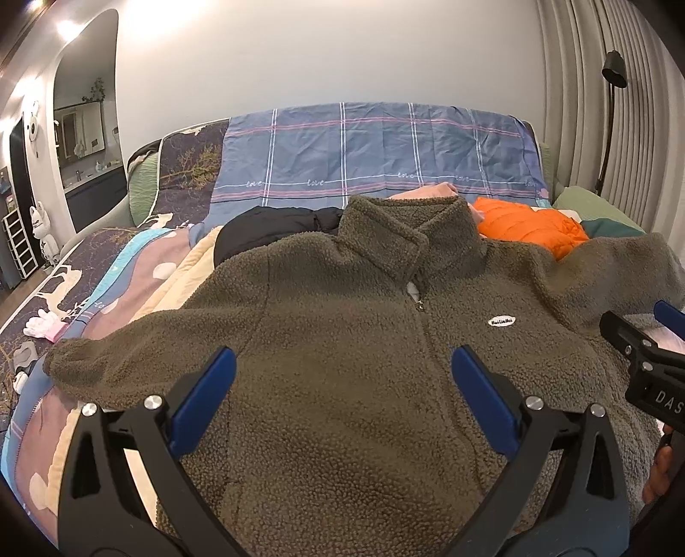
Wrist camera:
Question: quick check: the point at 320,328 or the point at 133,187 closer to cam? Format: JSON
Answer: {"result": "point at 320,328"}

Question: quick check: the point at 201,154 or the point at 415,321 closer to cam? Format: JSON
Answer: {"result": "point at 415,321"}

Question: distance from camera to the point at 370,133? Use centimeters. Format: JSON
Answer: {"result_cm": 100.0}

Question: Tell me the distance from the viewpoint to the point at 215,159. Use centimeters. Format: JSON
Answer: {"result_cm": 102.7}

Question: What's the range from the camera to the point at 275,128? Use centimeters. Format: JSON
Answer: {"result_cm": 101.0}

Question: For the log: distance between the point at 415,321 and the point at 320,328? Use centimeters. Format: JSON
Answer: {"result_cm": 11.7}

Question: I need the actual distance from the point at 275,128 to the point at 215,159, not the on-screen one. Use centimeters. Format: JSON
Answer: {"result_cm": 31.1}

